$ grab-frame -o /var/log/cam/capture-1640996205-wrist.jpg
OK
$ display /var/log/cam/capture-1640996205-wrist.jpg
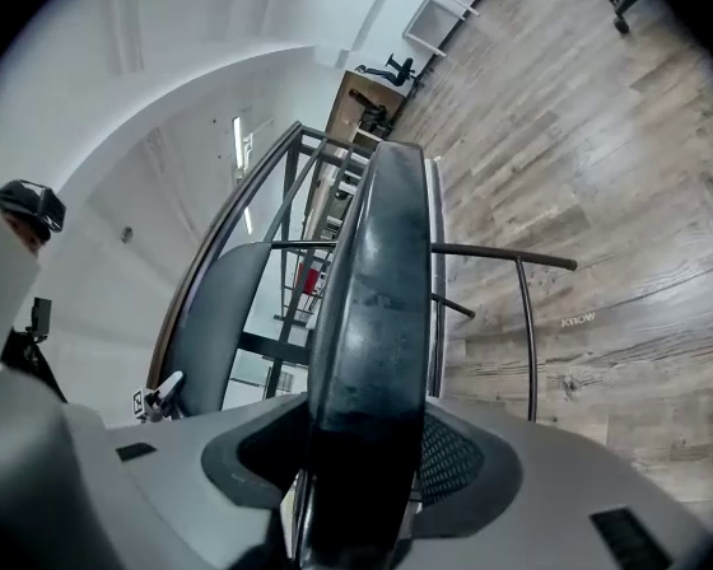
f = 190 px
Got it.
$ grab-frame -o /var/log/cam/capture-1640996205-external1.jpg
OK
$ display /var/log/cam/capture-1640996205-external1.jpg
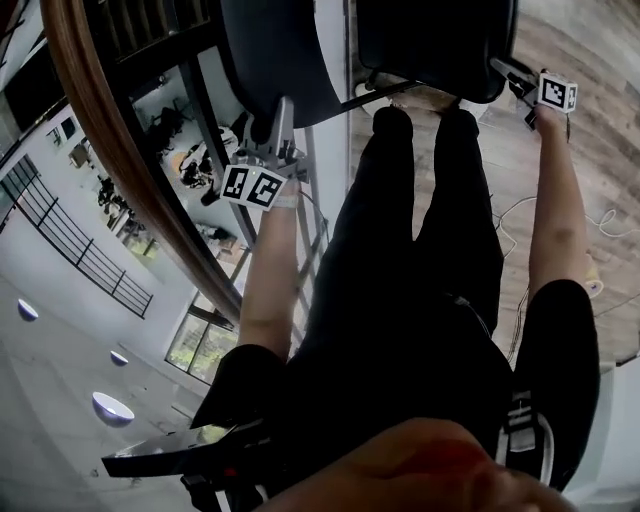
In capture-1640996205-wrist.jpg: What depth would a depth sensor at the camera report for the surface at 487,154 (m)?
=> 0.76 metres
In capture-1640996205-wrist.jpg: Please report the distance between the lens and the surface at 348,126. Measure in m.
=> 3.85 metres
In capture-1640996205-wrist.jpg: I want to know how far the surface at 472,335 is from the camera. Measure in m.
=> 0.59 metres
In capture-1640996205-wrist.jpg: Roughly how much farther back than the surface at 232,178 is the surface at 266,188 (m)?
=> 1.45 metres
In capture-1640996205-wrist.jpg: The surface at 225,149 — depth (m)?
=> 3.37 metres
